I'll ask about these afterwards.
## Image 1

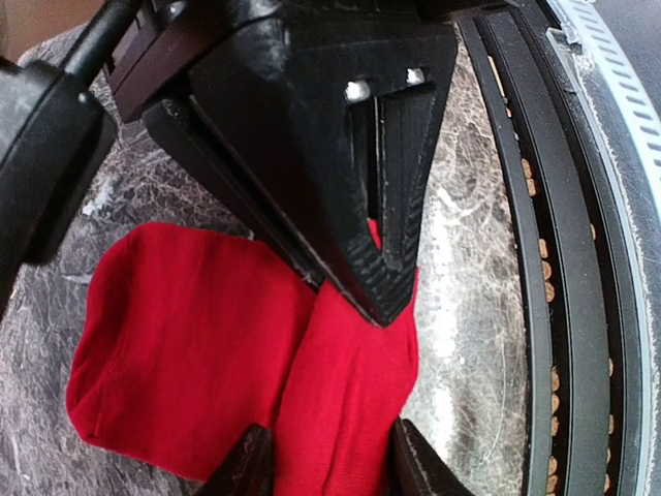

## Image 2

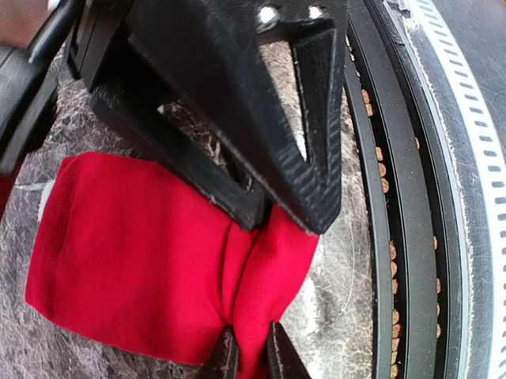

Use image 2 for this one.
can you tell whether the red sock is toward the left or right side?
Left
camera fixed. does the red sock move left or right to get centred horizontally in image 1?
Right
